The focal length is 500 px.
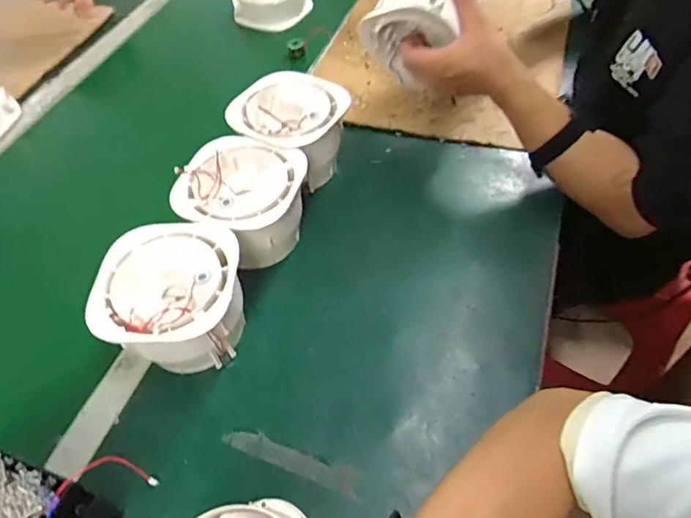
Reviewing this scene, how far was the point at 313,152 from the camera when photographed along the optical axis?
64.8cm

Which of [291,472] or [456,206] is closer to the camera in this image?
[291,472]

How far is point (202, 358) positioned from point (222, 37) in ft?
2.868

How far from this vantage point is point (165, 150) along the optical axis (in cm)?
101.5

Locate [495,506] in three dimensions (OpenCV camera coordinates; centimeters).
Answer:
(9.3, 15.3, 31.1)

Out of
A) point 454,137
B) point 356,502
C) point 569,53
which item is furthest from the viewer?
point 569,53

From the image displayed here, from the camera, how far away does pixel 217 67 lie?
105.7 cm

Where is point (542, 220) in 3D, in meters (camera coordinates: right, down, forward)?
(0.246, -0.048, 0.628)

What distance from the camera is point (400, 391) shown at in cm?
50.7

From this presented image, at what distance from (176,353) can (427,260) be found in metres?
0.308

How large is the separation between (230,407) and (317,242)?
0.228 meters

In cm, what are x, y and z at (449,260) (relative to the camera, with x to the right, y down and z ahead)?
(12.7, 0.2, 61.2)

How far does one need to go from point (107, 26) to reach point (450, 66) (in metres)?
0.768

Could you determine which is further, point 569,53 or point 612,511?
point 569,53

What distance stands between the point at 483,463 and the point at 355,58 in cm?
72.3

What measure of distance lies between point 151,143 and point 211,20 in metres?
0.412

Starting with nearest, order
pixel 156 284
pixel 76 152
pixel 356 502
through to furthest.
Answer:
pixel 356 502 < pixel 156 284 < pixel 76 152

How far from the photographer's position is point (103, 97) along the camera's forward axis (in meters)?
1.083

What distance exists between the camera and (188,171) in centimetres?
58.1

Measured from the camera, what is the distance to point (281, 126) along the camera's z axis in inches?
25.29

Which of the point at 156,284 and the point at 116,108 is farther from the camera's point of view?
the point at 116,108

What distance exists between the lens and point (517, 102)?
1.908 feet

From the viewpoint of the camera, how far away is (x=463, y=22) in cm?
58.0
